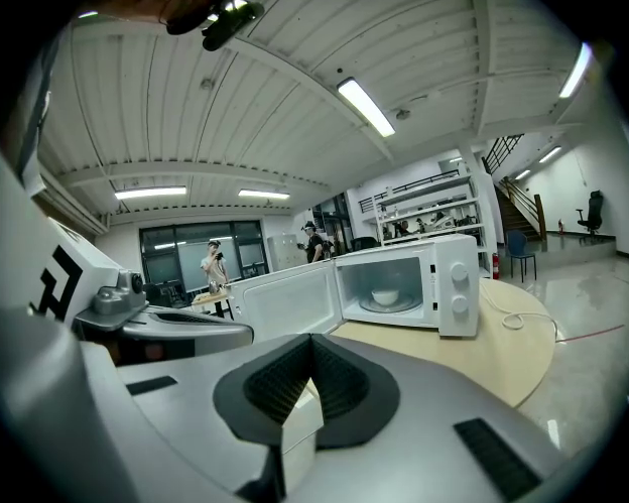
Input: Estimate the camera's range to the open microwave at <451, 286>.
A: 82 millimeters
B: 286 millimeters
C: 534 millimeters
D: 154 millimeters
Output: B
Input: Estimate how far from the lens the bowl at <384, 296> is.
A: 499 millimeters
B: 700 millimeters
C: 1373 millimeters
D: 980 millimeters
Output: A
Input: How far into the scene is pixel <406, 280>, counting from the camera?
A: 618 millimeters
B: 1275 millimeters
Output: A
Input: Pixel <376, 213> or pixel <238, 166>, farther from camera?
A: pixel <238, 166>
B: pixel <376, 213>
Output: B
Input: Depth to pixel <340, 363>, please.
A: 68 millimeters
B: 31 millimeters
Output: A
